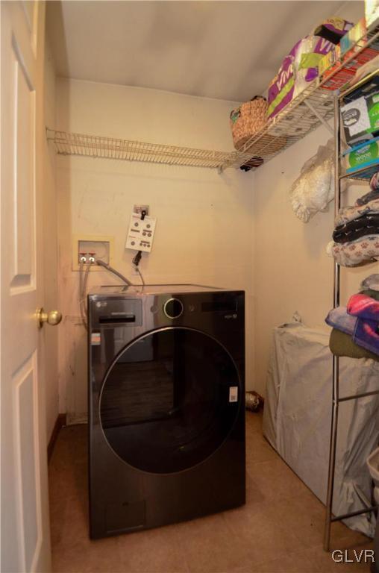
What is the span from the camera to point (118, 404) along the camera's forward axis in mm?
1109

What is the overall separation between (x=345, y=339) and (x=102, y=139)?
5.19 feet

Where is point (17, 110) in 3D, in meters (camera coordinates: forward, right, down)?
(0.67, -0.40, -0.41)

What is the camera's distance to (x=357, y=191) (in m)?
1.34

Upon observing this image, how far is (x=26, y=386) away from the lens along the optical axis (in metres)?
0.75

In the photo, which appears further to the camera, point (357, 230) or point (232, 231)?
point (232, 231)

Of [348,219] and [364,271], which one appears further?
[364,271]

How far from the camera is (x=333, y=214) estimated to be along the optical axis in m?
1.51

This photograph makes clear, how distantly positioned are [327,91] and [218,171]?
1046mm

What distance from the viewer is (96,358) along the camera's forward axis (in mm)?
1071

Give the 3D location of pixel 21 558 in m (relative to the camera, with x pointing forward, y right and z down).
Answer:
(0.67, -0.39, 0.62)

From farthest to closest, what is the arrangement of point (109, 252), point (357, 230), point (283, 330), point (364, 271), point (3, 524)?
1. point (109, 252)
2. point (283, 330)
3. point (364, 271)
4. point (357, 230)
5. point (3, 524)

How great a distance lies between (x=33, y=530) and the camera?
78cm

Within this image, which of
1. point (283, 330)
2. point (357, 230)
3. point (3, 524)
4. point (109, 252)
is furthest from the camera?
point (109, 252)

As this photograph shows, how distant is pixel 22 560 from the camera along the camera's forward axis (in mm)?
669

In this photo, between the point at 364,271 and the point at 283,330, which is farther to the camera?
the point at 283,330

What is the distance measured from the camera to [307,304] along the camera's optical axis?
173 cm

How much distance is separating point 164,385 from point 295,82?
1.43m

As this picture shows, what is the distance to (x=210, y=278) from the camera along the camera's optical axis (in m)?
2.22

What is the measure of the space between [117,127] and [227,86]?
812 mm

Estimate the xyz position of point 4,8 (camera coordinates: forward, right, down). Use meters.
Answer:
(0.55, -0.35, -0.52)

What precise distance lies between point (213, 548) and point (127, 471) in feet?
1.45

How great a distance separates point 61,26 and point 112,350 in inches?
67.2
